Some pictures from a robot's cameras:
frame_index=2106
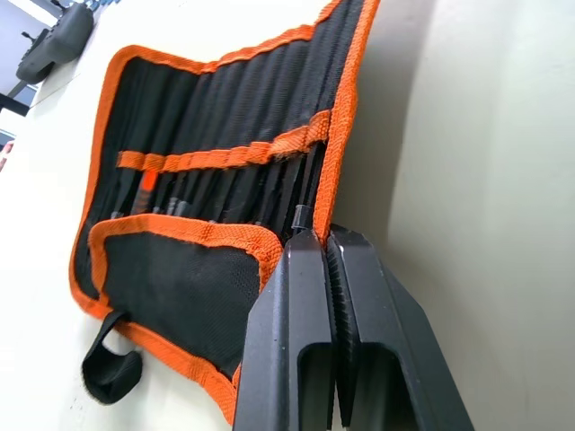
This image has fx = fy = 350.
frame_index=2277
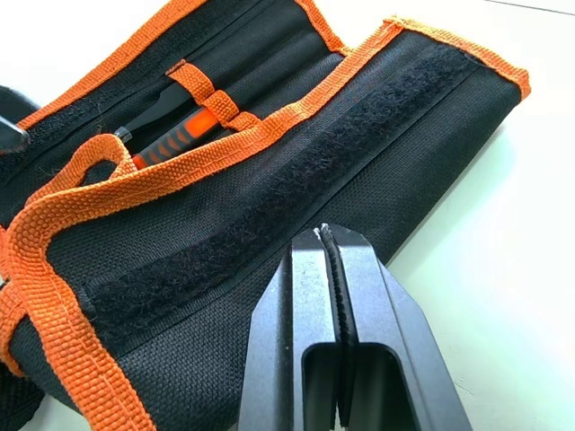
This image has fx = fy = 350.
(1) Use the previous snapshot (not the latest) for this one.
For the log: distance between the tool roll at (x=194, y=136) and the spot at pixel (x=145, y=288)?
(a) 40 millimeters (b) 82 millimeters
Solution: b
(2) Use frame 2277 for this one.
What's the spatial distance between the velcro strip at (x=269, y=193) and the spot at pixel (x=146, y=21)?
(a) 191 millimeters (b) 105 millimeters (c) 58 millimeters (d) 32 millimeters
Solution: b
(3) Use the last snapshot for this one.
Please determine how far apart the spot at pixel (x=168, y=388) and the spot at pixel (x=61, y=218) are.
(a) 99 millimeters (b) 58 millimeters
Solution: b
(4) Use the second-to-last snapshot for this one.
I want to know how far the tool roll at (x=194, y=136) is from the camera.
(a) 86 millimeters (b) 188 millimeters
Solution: b
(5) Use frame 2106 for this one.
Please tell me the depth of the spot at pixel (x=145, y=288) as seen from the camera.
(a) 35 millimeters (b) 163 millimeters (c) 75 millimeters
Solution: b
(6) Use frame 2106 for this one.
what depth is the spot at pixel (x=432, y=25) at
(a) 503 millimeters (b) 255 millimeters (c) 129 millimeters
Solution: c
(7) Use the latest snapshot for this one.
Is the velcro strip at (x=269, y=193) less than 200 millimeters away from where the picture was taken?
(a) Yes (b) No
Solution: a
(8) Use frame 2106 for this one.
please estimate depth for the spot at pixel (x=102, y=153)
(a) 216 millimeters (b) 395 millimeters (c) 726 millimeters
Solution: a
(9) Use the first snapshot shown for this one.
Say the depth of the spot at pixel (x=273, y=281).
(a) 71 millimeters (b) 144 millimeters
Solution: a
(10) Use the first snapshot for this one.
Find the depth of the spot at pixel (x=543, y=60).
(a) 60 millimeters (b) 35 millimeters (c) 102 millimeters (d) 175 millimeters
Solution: c
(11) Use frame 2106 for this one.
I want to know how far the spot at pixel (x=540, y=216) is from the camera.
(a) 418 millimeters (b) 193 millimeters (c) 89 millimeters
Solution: c
